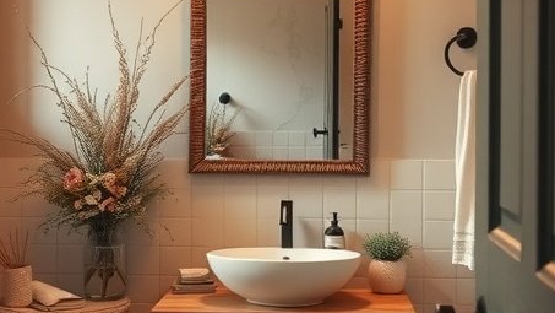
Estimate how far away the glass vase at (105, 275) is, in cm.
402.3
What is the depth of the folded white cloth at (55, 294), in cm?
396.7
